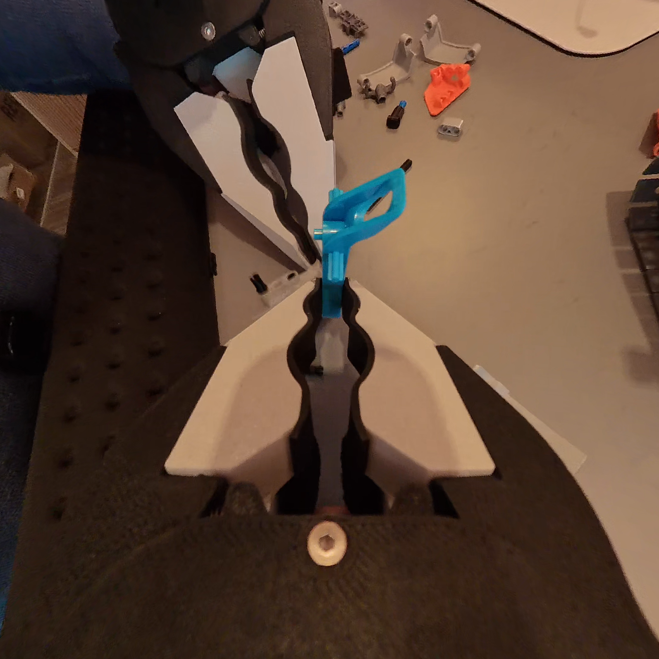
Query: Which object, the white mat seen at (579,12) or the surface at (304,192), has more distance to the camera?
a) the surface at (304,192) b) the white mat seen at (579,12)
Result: b
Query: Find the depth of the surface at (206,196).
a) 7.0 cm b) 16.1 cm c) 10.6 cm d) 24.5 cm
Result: d
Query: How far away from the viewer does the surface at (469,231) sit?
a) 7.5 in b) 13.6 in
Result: a
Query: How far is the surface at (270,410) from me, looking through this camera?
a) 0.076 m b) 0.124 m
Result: a
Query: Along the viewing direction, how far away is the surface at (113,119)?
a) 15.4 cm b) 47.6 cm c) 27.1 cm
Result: c
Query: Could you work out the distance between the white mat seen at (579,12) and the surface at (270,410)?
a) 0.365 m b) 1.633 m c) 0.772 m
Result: a
